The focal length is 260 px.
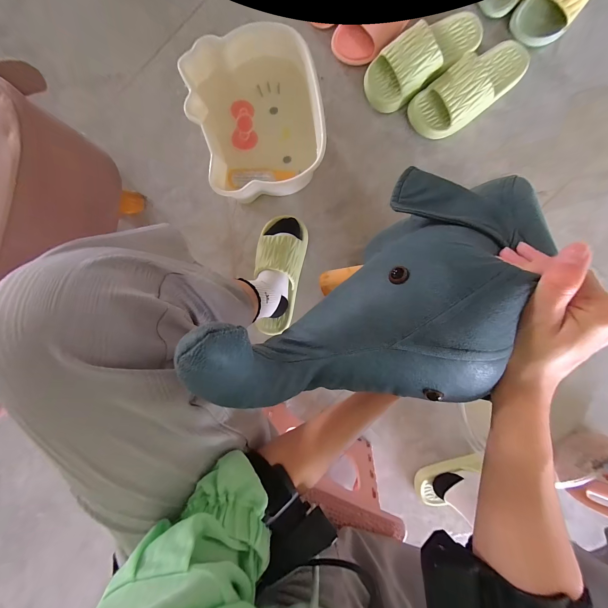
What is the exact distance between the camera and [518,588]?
0.174 m

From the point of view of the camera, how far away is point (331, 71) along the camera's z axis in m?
0.544

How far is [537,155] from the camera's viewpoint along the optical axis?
562 millimetres

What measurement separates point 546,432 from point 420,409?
44.2 centimetres

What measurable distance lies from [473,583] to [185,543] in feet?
0.661

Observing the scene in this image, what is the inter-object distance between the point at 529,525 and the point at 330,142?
0.624 metres

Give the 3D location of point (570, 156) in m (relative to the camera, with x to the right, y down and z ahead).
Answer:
(0.567, -0.314, 0.554)

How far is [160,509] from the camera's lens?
20.7 centimetres

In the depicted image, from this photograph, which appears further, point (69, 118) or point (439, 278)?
point (69, 118)

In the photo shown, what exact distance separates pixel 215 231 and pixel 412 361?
0.514 metres

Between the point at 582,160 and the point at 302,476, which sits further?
the point at 582,160

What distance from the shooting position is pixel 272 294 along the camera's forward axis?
1.520 ft

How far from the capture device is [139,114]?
542mm

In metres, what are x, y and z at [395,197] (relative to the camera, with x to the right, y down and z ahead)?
(0.087, -0.102, 0.250)

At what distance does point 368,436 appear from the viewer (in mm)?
614

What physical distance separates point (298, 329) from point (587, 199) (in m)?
0.725

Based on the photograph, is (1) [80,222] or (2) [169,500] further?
(1) [80,222]

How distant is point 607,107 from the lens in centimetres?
53.3

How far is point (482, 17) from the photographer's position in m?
0.521

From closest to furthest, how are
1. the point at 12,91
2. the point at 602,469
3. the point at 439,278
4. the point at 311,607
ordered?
the point at 439,278, the point at 311,607, the point at 12,91, the point at 602,469

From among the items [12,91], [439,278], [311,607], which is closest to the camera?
[439,278]

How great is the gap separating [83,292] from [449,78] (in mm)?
667

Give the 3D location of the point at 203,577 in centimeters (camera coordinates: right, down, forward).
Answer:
(-6.1, 16.6, 15.8)
